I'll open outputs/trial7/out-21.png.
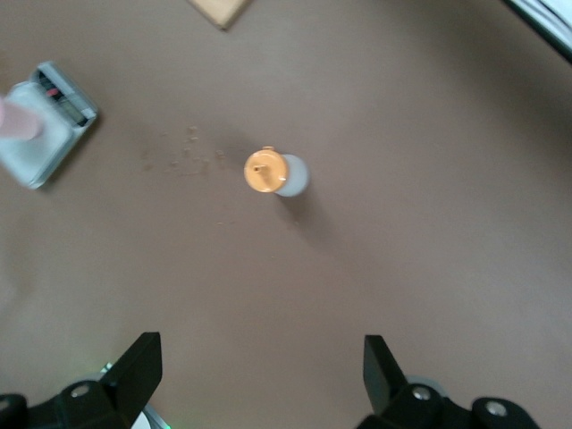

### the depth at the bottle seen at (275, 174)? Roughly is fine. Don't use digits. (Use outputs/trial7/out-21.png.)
Forty-four centimetres.

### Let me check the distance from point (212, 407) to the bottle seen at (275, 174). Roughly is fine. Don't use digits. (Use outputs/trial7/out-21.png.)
Forty-eight centimetres.

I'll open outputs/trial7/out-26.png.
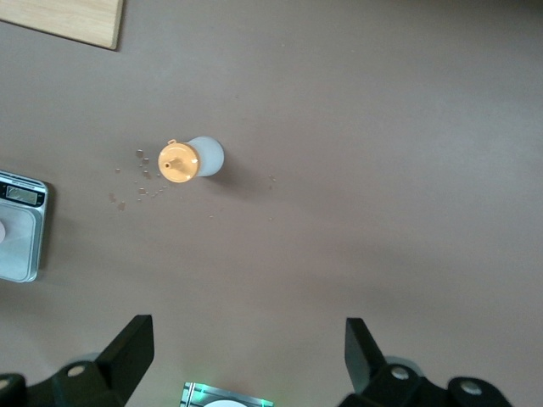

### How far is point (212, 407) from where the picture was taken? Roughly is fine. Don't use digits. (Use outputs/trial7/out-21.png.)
Sixty-five centimetres.

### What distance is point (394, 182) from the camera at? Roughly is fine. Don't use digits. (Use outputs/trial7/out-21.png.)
Fifty-six centimetres.

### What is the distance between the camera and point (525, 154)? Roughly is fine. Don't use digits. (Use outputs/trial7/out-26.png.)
Fifty-eight centimetres.

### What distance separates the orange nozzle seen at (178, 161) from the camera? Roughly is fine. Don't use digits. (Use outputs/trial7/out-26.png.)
Forty-three centimetres.

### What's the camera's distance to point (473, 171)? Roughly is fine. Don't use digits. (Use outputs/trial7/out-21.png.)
Fifty-four centimetres.

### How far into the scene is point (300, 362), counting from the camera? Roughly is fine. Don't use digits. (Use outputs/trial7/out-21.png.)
Sixty-one centimetres.

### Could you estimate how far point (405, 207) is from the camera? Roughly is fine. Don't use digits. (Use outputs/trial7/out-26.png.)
Sixty-one centimetres.

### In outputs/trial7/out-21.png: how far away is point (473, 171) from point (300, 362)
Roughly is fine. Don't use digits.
Forty-three centimetres.

